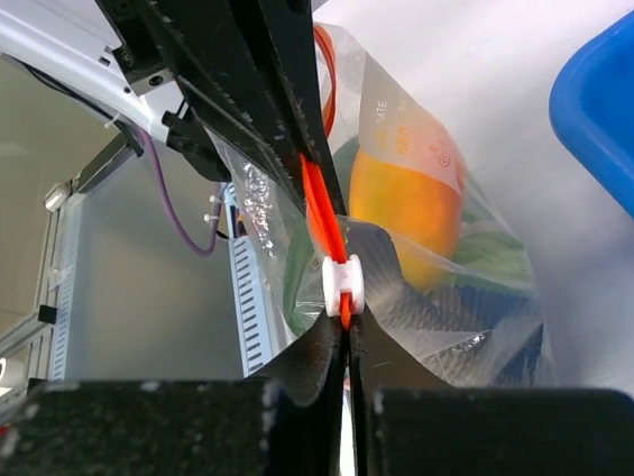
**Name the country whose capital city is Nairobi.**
Kenya

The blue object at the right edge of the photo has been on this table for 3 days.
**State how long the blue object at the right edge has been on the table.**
3 days

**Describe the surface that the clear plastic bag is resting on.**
It is a plain, smooth white surface.

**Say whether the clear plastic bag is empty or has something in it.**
The bag has something in it.

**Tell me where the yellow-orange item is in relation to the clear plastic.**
The yellow-orange item is inside the clear plastic bag.

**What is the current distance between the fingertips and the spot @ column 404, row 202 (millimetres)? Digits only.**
79

